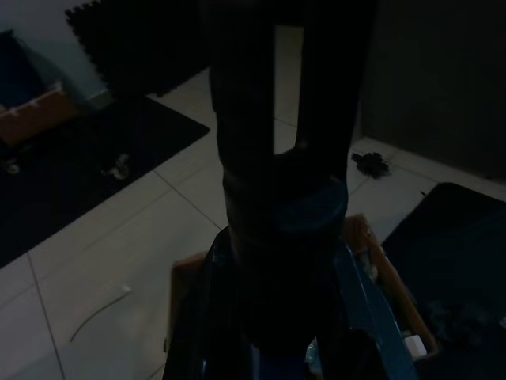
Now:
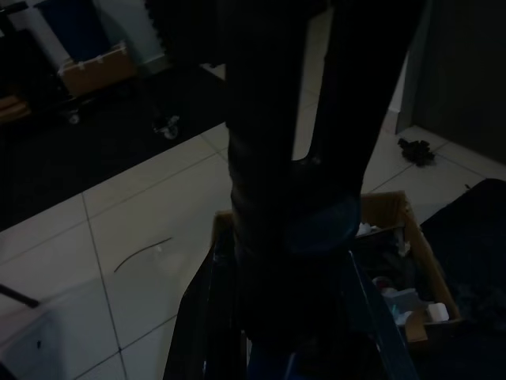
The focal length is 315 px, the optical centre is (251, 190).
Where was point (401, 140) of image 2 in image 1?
[354, 155]
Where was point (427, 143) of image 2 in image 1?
[379, 155]
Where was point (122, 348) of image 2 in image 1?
out of view
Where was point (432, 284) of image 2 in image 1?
[404, 311]
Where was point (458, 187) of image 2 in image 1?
[414, 195]
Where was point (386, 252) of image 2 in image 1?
hidden
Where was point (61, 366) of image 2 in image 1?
out of view
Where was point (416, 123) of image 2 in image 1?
[367, 135]
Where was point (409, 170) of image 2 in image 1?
[366, 184]
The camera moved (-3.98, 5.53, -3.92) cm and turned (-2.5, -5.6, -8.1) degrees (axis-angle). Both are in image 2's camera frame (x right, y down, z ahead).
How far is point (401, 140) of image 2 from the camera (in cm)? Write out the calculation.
Match in image 1: (354, 155)
Lens distortion: small
Corrected for the turn = (354, 155) rotated by (2.5, 5.6, 8.1) degrees = (395, 157)
Disparity in y = 157 - 140 = 17 px
Pixels from centre = 157 - 190 = -33 px
Depth = (focal length * move down - pixels from centre * move ahead) / disparity = (315 * 5.53 - (-33) * (-3.92)) / 17 = (1741.95 - 129.36) / 17 = 1612.59 / 17 = 94.9 cm
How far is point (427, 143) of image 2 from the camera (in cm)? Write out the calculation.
Match in image 1: (379, 155)
Lens distortion: small
Corrected for the turn = (379, 155) rotated by (2.5, 5.6, 8.1) degrees = (422, 161)
Disparity in y = 161 - 143 = 18 px
Pixels from centre = 161 - 190 = -29 px
Depth = (focal length * move down - pixels from centre * move ahead) / disparity = (315 * 5.53 - (-29) * (-3.92)) / 18 = (1741.95 - 113.68) / 18 = 1628.27 / 18 = 90.5 cm
